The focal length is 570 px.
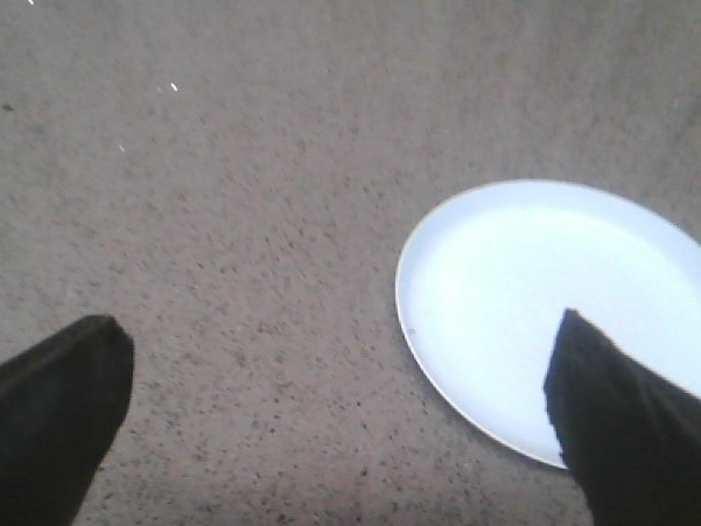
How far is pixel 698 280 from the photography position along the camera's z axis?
33.7 centimetres

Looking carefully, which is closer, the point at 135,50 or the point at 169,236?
the point at 169,236

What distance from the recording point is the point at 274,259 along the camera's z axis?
0.35 meters

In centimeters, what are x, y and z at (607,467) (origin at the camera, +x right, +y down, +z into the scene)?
(3.7, 3.0, 8.6)

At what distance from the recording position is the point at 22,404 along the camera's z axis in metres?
0.07

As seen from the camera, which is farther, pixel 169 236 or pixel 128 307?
pixel 169 236

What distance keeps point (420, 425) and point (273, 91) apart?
0.30 m

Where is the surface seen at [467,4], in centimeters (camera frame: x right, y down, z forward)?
(11.8, -26.2, 57.1)

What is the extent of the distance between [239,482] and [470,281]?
0.17m

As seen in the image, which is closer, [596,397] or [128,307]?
[596,397]

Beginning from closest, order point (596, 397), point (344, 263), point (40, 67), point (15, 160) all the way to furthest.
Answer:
point (596, 397) < point (344, 263) < point (15, 160) < point (40, 67)

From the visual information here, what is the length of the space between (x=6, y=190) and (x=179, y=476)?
0.24 meters

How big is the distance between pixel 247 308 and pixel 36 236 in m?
0.15

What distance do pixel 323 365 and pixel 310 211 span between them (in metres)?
0.12

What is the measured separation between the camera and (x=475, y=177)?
1.330 feet

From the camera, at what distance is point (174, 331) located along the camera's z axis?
0.32 m

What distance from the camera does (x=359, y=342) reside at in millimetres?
317

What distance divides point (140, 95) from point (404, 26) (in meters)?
0.25

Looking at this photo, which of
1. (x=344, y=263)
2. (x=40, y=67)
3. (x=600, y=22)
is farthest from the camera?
(x=600, y=22)

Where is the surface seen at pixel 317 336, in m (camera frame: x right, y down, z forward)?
(-0.018, 0.041, 0.319)

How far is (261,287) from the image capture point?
339 millimetres

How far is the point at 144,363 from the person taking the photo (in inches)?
12.05

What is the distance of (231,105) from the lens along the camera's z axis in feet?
1.49
